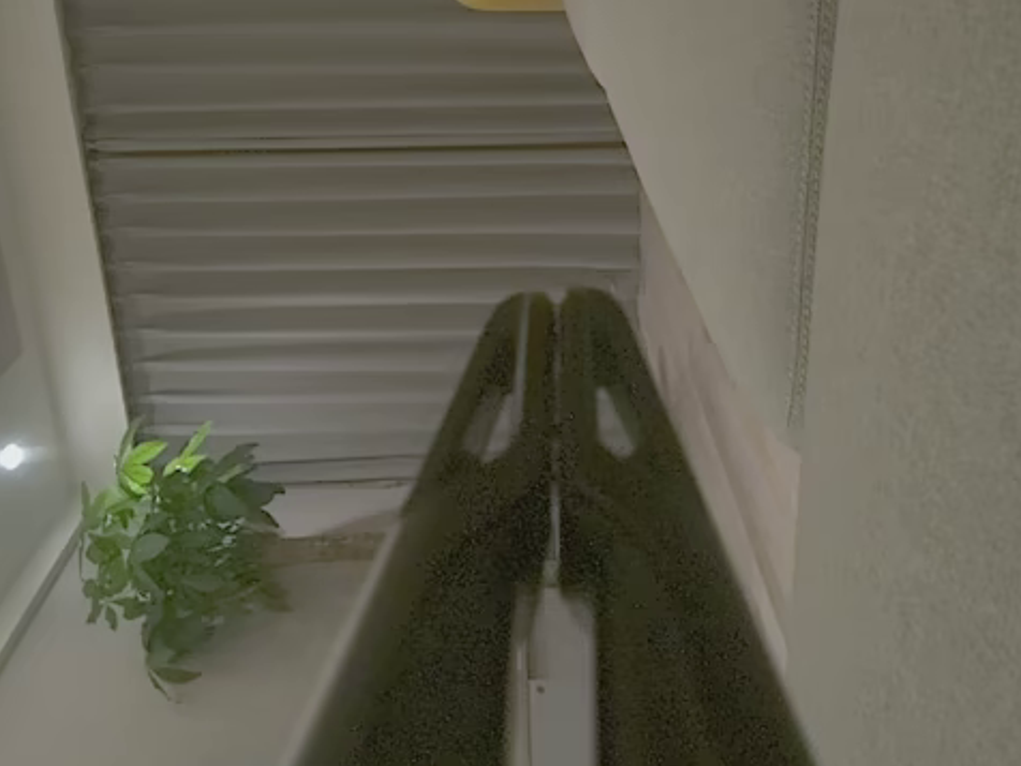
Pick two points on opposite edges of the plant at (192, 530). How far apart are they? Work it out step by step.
Actual size ≈ 68.0 cm
Opposite edges: (91, 608), (258, 480)
Apparent size = √((258 − 91)² + (608 − 480)²) = 210 px
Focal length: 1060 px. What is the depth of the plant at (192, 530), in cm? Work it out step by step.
Distance = focal length × actual size / apparent size = 1060 × 68.0 / 210 = 343.2 cm
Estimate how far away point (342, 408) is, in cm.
424.1
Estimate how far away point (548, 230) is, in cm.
399.7
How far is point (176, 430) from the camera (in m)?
4.258
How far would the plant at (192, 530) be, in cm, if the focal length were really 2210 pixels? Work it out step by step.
Distance = focal length × actual size / apparent size = 2210 × 68.0 / 210 = 715.6 cm
